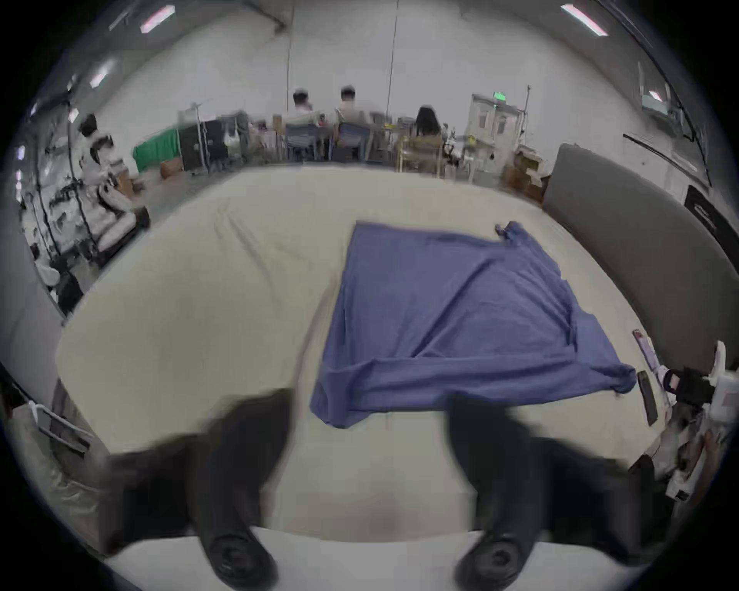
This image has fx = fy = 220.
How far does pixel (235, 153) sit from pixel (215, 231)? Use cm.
roughly 367.4 cm
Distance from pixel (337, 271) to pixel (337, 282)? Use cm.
Looks like 3.5 cm.
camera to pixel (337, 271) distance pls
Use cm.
Somewhere near 43.2 cm.
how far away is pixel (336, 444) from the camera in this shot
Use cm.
Roughly 21.2 cm from the viewpoint.
